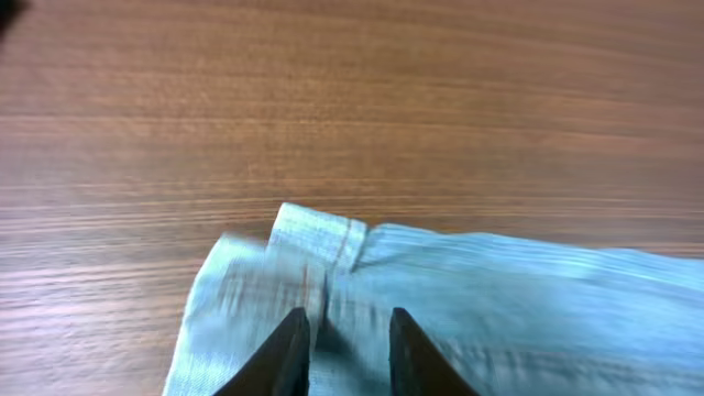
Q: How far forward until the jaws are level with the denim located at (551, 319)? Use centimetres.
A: 4.8 cm
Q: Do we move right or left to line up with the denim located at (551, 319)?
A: right
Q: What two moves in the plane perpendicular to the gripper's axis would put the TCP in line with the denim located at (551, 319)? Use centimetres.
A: 9.0 cm right / 4.6 cm down
